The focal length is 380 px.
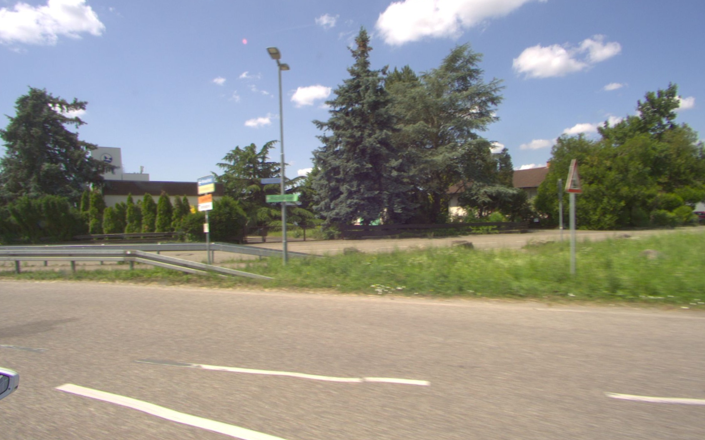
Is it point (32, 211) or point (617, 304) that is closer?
point (617, 304)

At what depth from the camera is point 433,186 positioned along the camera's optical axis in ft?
102

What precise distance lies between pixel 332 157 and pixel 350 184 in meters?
2.49

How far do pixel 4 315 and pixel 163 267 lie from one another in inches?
178

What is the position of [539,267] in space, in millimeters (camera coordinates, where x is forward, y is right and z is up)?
(9025, 4475, -1097)

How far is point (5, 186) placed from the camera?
23.2 meters

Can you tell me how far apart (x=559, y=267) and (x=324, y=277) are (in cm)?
551

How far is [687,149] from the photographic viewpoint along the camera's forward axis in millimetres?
40776

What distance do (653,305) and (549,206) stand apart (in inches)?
1297

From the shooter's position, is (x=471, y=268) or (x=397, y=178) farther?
(x=397, y=178)

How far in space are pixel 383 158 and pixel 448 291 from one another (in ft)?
63.0

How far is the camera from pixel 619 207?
33.3 meters

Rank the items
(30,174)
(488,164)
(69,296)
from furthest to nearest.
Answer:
1. (488,164)
2. (30,174)
3. (69,296)

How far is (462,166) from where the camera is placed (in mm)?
32607

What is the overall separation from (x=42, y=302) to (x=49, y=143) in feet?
78.7

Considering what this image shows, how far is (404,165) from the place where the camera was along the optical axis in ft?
88.7

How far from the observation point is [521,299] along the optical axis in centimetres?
754

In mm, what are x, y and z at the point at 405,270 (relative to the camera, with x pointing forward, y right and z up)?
(9293, 1310, -1192)

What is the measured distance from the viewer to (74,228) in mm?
22023

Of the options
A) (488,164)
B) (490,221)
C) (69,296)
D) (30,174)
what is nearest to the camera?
(69,296)

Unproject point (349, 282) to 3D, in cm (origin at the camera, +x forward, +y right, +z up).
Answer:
(908, -7, -146)

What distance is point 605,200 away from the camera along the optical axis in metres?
33.9

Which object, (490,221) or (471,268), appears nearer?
(471,268)
